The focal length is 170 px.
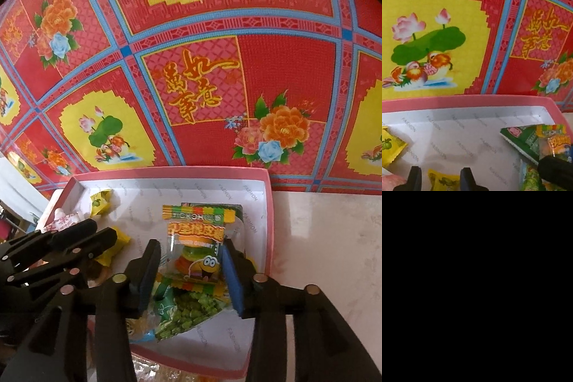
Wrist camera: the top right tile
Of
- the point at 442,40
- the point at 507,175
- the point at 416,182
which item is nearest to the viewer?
the point at 416,182

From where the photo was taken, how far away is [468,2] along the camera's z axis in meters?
0.114

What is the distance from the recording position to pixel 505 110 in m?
0.207

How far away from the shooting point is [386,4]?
0.093 m

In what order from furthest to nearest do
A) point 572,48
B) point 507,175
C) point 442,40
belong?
point 572,48 → point 507,175 → point 442,40

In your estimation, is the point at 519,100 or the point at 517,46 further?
the point at 519,100

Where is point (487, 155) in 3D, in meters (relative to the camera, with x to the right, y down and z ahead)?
(0.011, 0.060, 0.165)

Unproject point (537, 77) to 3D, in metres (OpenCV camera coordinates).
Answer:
(0.072, -0.023, 0.194)

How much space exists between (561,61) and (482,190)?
169 millimetres

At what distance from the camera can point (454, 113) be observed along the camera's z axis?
0.185 meters

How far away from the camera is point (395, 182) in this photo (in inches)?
3.69

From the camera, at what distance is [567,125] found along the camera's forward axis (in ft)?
0.613

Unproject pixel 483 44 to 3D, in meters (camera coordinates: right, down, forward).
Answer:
(0.007, -0.044, 0.143)

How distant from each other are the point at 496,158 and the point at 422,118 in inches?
3.52

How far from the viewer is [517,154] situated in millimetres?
176

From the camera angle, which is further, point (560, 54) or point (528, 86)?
point (528, 86)

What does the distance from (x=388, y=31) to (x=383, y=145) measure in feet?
0.317

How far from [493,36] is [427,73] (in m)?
0.066

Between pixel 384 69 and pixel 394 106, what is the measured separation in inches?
1.71

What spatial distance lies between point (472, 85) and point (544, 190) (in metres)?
0.121

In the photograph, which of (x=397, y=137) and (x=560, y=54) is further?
(x=560, y=54)

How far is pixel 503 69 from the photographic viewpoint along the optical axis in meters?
0.170

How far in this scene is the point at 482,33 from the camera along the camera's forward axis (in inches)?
5.36
